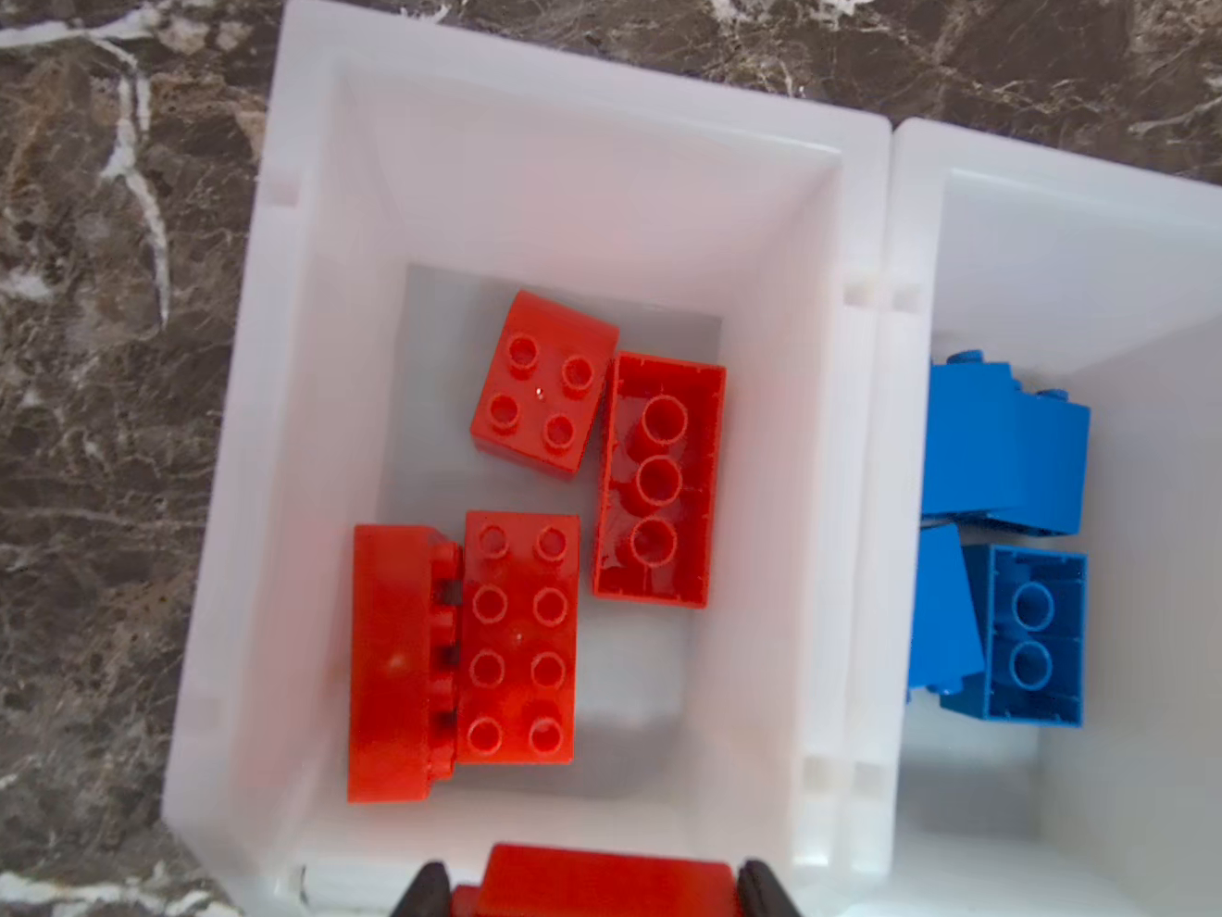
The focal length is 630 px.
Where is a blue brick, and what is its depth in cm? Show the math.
Pixel: (1029, 586)
Edges: (1011, 720), (1025, 549)
Size in pixels = sqrt((1025 - 1011)^2 + (720 - 549)^2) = 172 px
Real size ≈ 4.8 cm
Distance = focal length * real size / size in pixels = 630 * 4.8 / 172 = 17.6 cm
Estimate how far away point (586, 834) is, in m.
0.172
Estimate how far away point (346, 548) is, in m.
0.157
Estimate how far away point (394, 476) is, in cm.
18.8
